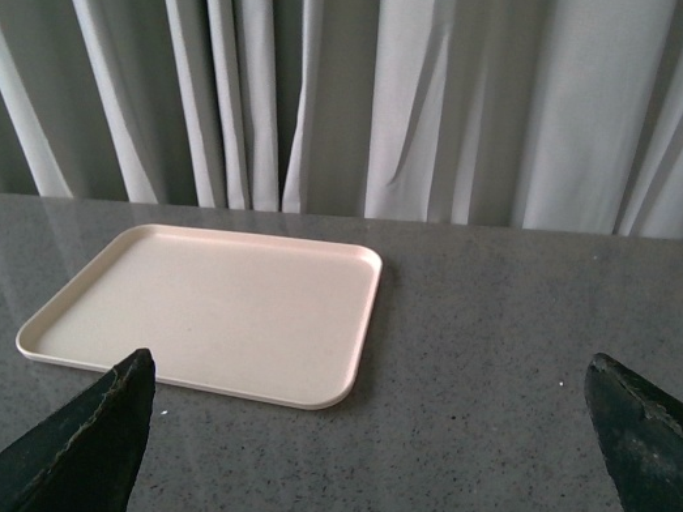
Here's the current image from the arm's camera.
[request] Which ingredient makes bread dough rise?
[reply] Yeast
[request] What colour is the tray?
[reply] The tray is a pale pinkish cream.
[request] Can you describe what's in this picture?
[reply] An empty tray with rounded corners sits on a speckled surface in front of hanging curtains, with two gripper fingers visible at the lower edges.
[request] How far apart are the surface at 353,145 and the plate at 210,310 in real space, point to point? Use a full sentence.
[reply] Taking depth into account, the surface at 353,145 and the plate at 210,310 are 0.260 m apart.
[request] Checking: how far is the plate at 210,310 from my camera right now? Use a full sentence.
[reply] The picture puts the plate at 210,310 at a depth of 0.496 m.
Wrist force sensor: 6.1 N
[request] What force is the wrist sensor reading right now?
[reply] 6.1 N
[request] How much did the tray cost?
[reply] Can't tell from the photo.
